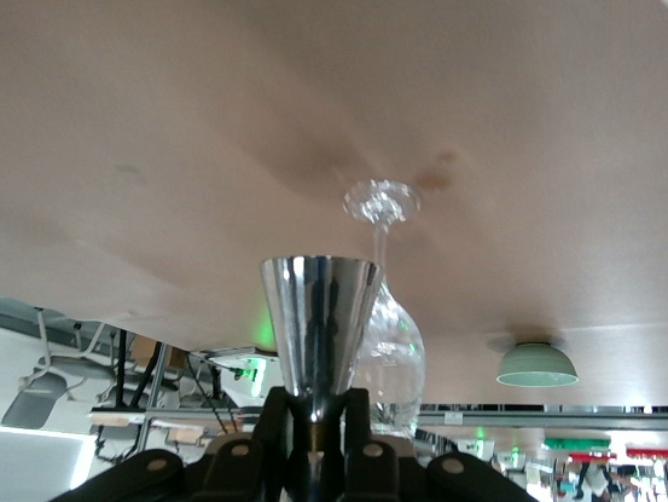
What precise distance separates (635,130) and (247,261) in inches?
16.49

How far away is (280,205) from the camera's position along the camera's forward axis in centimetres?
44.7

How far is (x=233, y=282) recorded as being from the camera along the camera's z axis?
64.4 centimetres

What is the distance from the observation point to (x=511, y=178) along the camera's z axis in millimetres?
376

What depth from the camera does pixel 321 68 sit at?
291 millimetres

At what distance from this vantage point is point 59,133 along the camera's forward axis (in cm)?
37.3

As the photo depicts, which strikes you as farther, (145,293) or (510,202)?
(145,293)

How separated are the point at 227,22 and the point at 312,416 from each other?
0.226 meters

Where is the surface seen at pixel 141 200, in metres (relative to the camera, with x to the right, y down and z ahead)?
(-0.186, -0.049, 0.458)

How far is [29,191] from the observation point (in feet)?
1.514

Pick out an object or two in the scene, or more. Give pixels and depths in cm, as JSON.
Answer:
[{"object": "small metal cup", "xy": [319, 318], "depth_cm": 14.3}]

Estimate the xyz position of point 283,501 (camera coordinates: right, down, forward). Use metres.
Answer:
(-0.015, 0.074, 0.138)

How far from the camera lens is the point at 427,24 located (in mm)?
256

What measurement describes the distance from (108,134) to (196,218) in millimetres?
132

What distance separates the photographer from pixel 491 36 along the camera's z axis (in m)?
0.259

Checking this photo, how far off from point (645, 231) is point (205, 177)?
1.347 ft

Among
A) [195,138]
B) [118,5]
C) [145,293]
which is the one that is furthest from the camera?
[145,293]
